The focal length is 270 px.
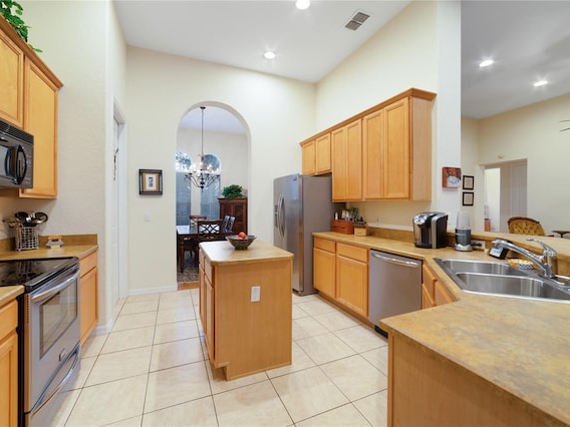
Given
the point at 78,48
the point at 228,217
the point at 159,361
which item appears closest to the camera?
the point at 159,361

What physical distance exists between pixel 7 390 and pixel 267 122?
404 centimetres

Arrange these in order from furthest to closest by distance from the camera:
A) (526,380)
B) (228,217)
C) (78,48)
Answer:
(228,217) > (78,48) > (526,380)

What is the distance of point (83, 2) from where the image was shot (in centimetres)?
254

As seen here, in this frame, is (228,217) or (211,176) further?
(211,176)

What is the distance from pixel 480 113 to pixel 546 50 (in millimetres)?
2436

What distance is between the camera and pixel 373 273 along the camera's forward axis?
265 cm

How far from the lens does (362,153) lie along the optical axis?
3.21 meters

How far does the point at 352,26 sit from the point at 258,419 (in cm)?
407

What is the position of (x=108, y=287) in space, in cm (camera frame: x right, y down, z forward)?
(-176, 74, 266)

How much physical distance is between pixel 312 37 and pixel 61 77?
113 inches

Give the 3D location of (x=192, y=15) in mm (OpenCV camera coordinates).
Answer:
(-1087, -2322, 3112)

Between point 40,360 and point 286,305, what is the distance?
1475 mm

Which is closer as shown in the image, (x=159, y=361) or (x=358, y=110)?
(x=159, y=361)

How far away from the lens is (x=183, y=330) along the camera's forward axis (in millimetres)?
2674

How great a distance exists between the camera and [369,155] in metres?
3.11

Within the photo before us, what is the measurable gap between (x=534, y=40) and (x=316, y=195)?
11.1 ft

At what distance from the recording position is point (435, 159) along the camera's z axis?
271 centimetres

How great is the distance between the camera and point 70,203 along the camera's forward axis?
250 cm

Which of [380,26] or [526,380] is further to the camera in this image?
[380,26]

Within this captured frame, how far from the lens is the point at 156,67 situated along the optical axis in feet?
12.4

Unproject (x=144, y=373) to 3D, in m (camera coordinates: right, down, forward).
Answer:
(-1.05, 1.20, 1.98)

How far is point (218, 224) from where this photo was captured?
17.0ft
